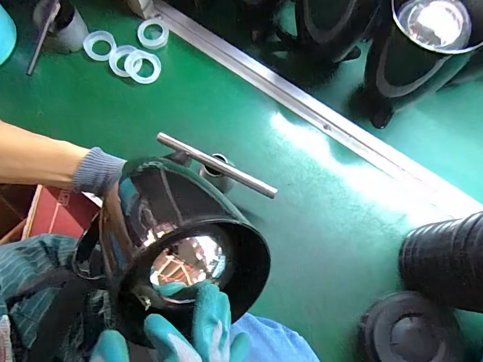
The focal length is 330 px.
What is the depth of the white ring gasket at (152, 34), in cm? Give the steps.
Edge pixels: (154, 17), (154, 50)
True size ≈ 6.3 cm
Apparent size = 50 − 17 = 33 px
Depth = focal length × true size ÷ apparent size = 330 × 6.3 ÷ 33 = 63.0 cm
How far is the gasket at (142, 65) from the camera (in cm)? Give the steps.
Edge pixels: (123, 67), (161, 67)
True size ≈ 6.8 cm
Apparent size = 161 − 123 = 38 px
Depth = focal length × true size ÷ apparent size = 330 × 6.8 ÷ 38 = 59.1 cm
